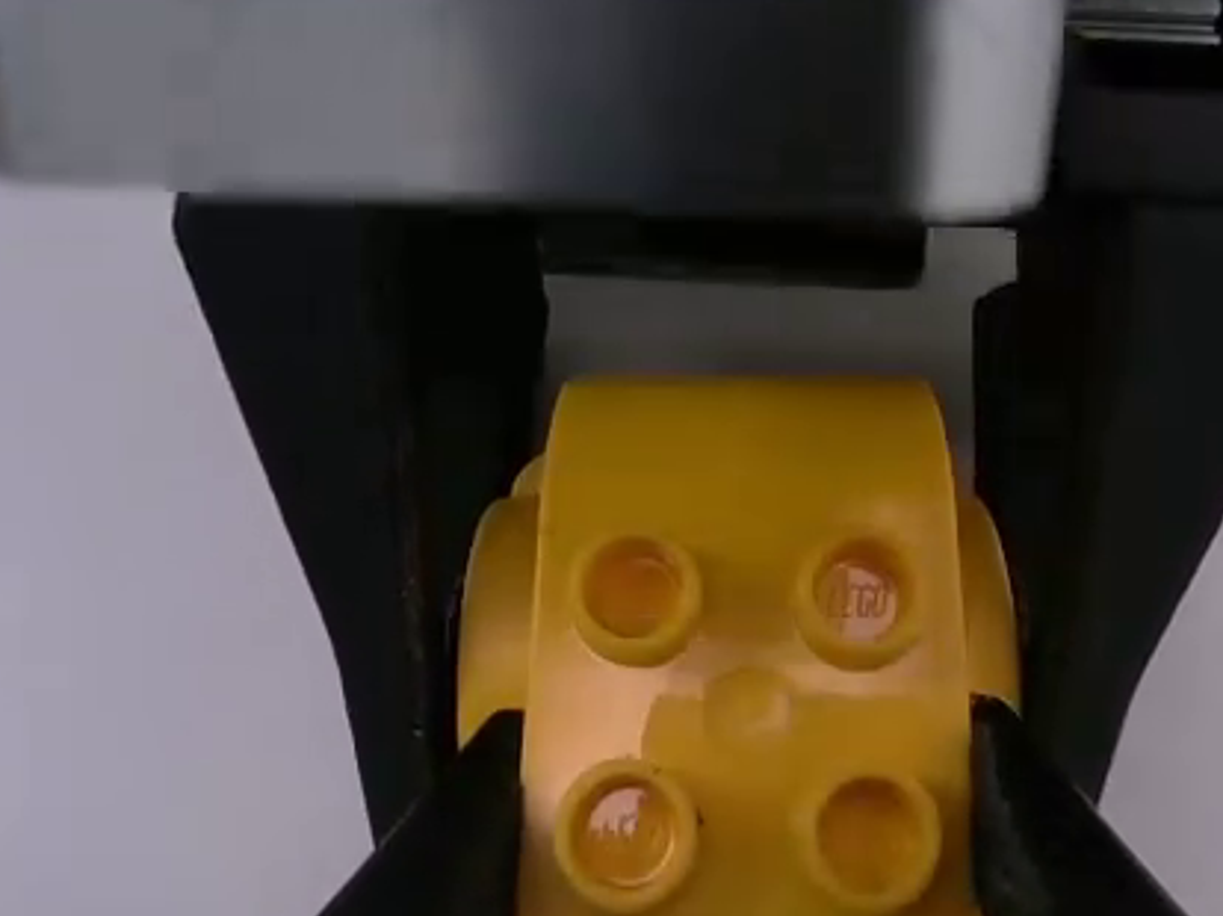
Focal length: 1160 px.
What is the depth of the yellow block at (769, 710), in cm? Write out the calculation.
Real span ≈ 4.2 cm
Endpoints: (462, 710), (967, 710)
Span in the image = 967 − 462 = 505 px
Distance = focal length × real span / span in the image = 1160 × 4.2 / 505 = 9.6 cm
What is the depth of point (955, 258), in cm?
17.3
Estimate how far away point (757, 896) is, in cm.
8.3
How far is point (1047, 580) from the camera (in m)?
0.107
